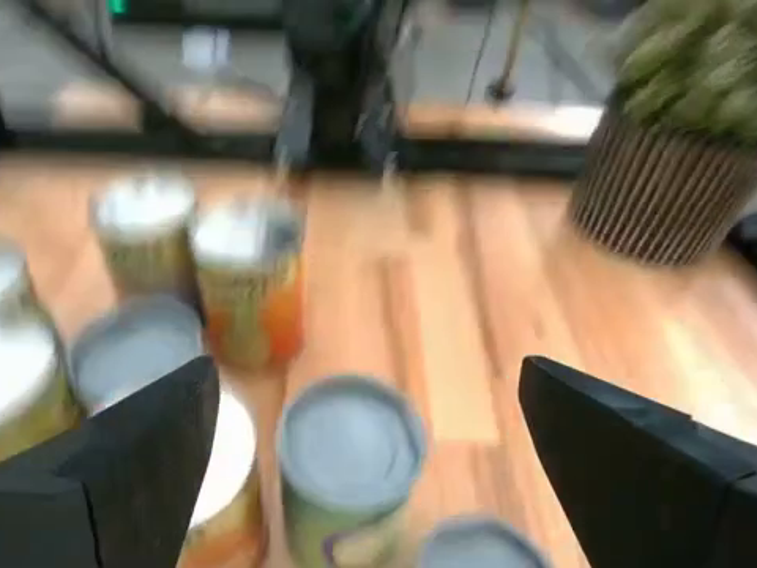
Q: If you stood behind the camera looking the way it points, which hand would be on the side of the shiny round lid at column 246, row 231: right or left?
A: left
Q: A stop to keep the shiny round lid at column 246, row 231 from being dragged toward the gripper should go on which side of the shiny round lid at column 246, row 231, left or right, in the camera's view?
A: right
